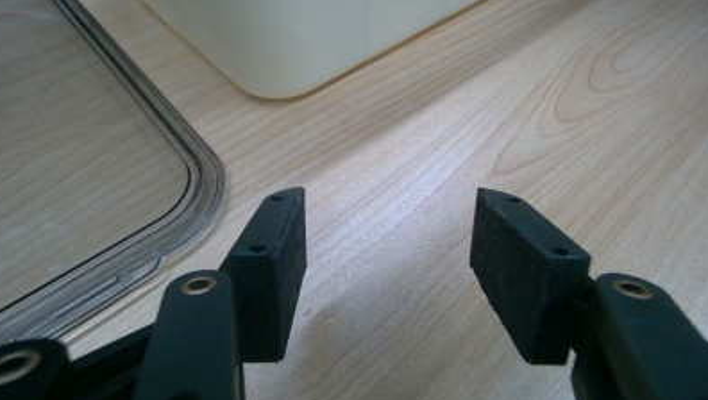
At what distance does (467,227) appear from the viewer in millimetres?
136

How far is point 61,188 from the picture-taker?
0.483 feet

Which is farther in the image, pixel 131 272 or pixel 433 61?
pixel 433 61

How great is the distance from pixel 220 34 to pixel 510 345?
156mm

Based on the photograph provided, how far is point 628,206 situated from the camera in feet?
0.46

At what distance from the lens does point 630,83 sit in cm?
18.3

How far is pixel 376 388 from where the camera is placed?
106mm

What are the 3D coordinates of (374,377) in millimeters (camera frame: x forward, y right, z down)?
(108, 6, 49)

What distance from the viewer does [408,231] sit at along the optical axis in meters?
0.14

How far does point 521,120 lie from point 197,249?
0.462 feet

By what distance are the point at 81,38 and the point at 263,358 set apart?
0.724 ft

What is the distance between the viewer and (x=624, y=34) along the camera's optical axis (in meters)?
0.21

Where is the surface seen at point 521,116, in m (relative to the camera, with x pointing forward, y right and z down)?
(0.170, 0.073, -0.037)

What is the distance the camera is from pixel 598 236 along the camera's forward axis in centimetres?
13.4

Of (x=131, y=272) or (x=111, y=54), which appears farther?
(x=111, y=54)

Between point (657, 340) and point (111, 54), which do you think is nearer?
point (657, 340)

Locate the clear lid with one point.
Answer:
[61,161]

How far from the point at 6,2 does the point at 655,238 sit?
1.160 ft
